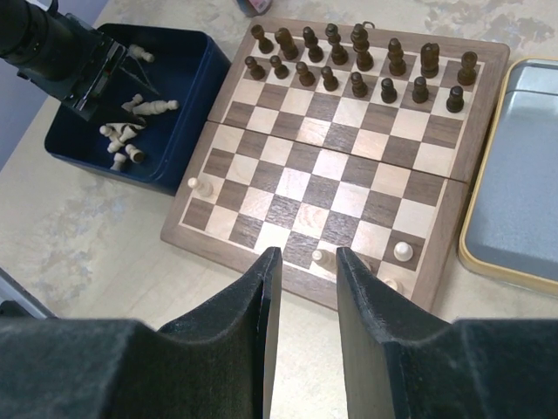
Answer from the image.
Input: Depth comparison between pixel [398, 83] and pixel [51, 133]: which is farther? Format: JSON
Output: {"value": "pixel [51, 133]"}
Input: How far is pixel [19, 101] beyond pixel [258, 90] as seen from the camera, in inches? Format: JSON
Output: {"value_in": 6.8}
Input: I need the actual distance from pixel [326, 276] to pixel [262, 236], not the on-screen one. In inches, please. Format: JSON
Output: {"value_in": 3.0}
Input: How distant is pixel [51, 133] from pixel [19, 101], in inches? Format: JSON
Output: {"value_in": 7.0}
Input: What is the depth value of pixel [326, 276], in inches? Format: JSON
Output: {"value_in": 13.6}
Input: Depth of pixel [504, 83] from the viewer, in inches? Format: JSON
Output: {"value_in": 11.7}
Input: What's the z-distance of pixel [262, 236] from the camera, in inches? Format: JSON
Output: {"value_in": 14.9}
